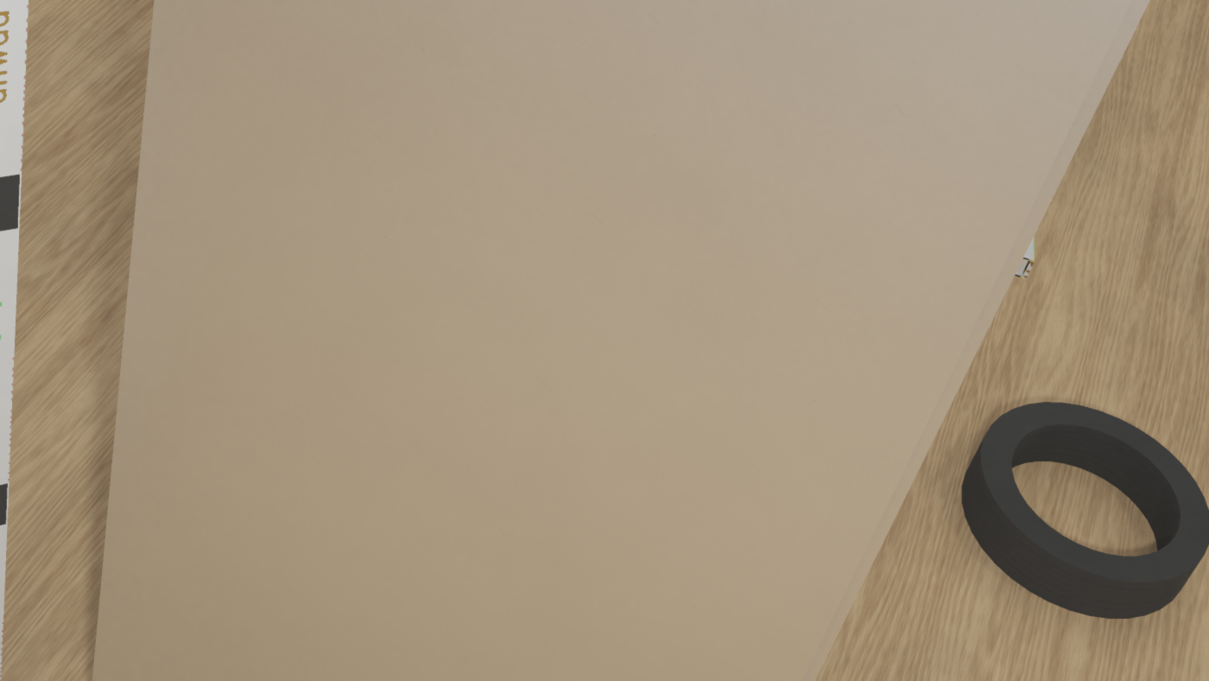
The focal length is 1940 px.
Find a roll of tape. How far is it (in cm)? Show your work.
Position in the image: (1060, 556)
Endpoints: (977, 450), (1193, 571)
Apparent size = √((1193 − 977)² + (571 − 450)²) = 248 px
True size ≈ 10.2 cm
Depth = focal length × true size / apparent size = 1940 × 10.2 / 248 = 79.8 cm
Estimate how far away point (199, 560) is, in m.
0.56
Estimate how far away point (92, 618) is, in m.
0.69
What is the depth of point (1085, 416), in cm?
86.5
